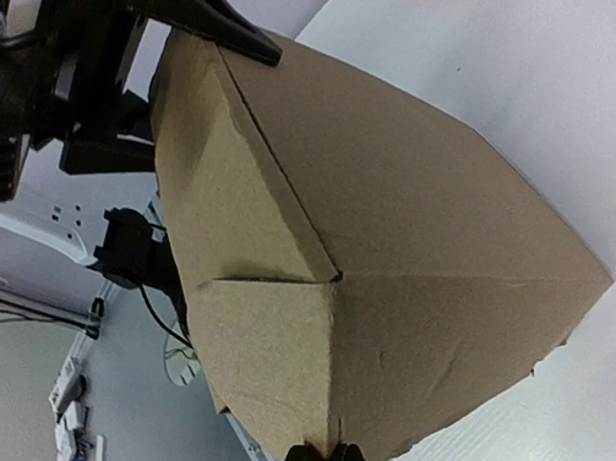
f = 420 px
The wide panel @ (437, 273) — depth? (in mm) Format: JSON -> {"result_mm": 109}
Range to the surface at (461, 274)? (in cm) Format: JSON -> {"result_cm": 11.6}
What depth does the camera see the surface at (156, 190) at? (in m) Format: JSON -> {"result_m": 0.714}
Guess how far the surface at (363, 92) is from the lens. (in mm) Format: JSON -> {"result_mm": 206}
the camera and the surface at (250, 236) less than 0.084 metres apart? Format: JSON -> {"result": false}
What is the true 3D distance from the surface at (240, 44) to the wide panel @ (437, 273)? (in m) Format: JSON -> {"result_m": 0.119}
